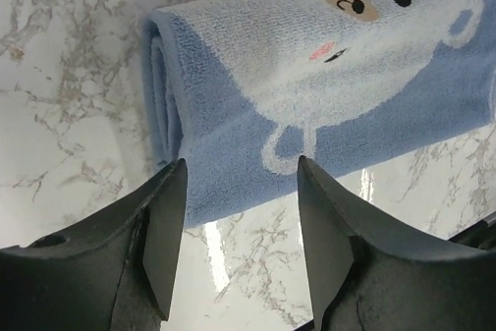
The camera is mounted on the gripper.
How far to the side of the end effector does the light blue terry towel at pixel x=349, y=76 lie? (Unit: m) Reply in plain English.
To be in line with the light blue terry towel at pixel x=349, y=76, the fingertips should slide 0.06 meters right.

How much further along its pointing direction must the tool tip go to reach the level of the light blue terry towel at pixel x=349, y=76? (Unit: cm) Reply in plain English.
To be level with the light blue terry towel at pixel x=349, y=76, the gripper must still advance 8 centimeters.

